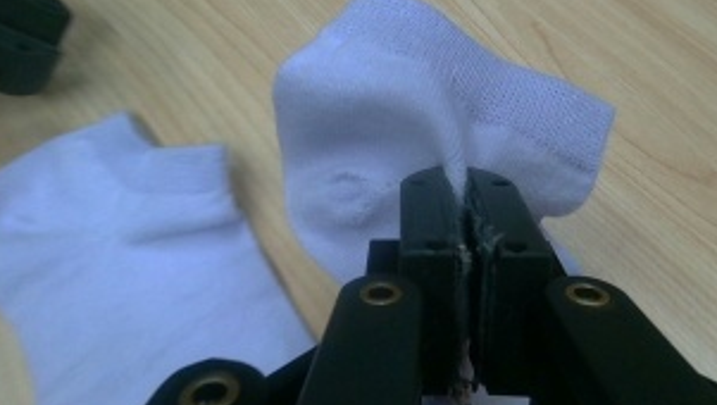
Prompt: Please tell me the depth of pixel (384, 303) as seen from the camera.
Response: Approximately 7 cm.

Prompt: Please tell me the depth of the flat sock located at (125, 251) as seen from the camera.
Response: Approximately 18 cm.

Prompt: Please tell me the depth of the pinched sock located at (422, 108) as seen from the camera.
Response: Approximately 9 cm.

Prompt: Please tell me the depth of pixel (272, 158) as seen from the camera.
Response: Approximately 20 cm.

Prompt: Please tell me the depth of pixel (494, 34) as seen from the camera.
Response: Approximately 22 cm.

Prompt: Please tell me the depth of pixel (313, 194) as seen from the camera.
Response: Approximately 11 cm.

